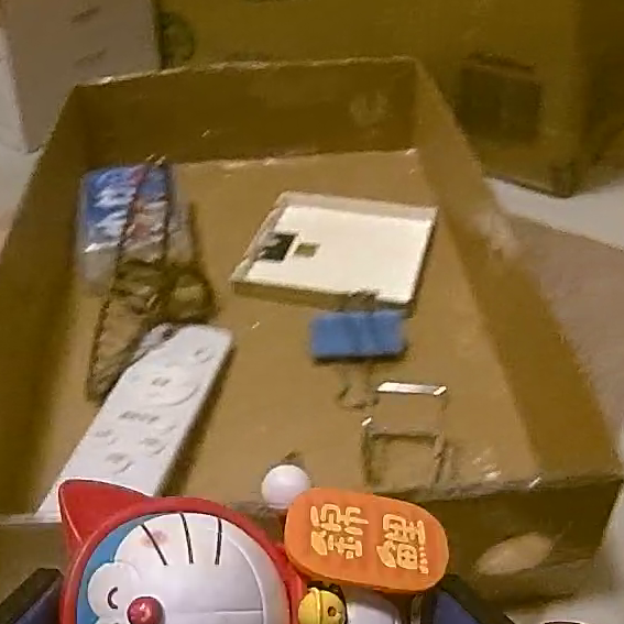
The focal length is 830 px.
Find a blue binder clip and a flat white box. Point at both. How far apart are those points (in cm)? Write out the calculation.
Blue binder clip: pixel (356, 336), depth ≈ 35.6 cm
Flat white box: pixel (338, 251), depth ≈ 42.0 cm
Offset in the image plane ≈ 4.8 cm
Depth offset = 42.0 - 35.6 = 6.4 cm
Straight-line distance = √(offset in the image plane² + depth offset²) = √(4.8² + 6.4²) = 8.0 cm
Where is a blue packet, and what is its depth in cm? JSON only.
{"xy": [117, 214], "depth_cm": 41.0}
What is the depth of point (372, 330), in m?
0.355
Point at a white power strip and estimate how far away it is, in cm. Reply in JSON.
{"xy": [157, 417], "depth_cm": 32.4}
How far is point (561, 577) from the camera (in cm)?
25.7
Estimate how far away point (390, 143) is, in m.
0.499
